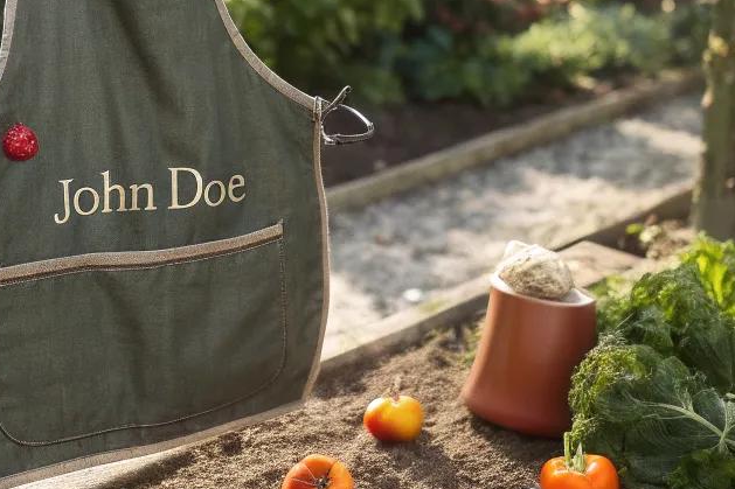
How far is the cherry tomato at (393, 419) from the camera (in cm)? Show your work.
Endpoints: (362, 419), (424, 419)
Actual span: about 15.2 cm
Span in pixels = 424 - 362 = 62 px
Focal length: about 1260 px
Depth = focal length * actual span / span in pixels = 1260 * 15.2 / 62 = 308.9 cm
